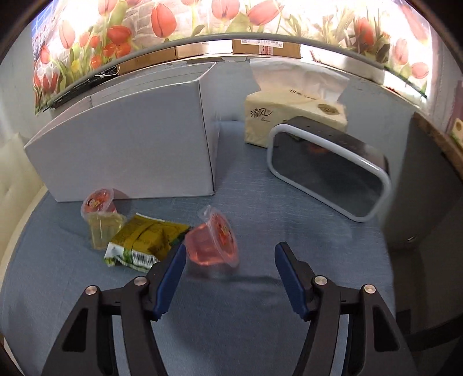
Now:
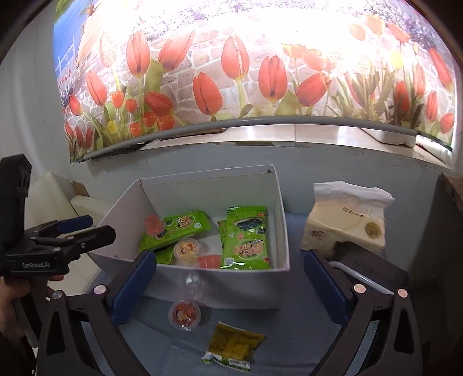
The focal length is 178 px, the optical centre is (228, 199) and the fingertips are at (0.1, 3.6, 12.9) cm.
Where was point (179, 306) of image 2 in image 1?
[93, 195]
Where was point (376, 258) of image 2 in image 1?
[336, 130]
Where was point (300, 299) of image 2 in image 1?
[242, 187]
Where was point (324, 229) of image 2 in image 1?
[267, 105]
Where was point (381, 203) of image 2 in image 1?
[334, 84]
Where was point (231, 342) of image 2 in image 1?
[140, 229]
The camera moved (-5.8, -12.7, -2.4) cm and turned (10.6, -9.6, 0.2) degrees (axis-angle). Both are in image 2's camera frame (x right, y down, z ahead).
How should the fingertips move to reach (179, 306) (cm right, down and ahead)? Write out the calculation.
Match in image 1: (93, 195)
Lens distortion: too large to triangulate
Depth ≈ 21.4 cm
Right of the camera ≈ -7.0 cm
Down from the camera ≈ 15.2 cm
From the fingertips = (right, down, depth) − fingertips = (-7.0, 15.2, 21.4) − (0.1, 3.6, 12.9) = (-7.1, 11.6, 8.5) cm
Between the fingers? no
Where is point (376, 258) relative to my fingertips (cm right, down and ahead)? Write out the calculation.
Match in image 1: (336, 130)
Lens distortion: too large to triangulate
Depth ≈ 17.0 cm
Right of the camera ≈ 20.2 cm
Down from the camera ≈ 8.0 cm
From the fingertips = (right, down, depth) − fingertips = (20.2, 8.0, 17.0) − (0.1, 3.6, 12.9) = (20.1, 4.4, 4.1) cm
Between the fingers? no
